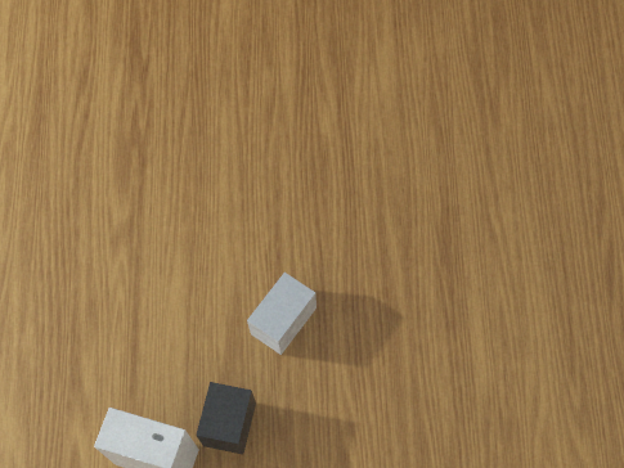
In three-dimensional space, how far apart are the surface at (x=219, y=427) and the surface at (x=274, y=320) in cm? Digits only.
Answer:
10.2
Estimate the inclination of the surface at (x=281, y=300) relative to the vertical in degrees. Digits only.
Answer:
90
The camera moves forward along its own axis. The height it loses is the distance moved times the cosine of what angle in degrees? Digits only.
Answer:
24
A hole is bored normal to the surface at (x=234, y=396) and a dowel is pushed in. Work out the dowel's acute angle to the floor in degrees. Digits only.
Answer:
90
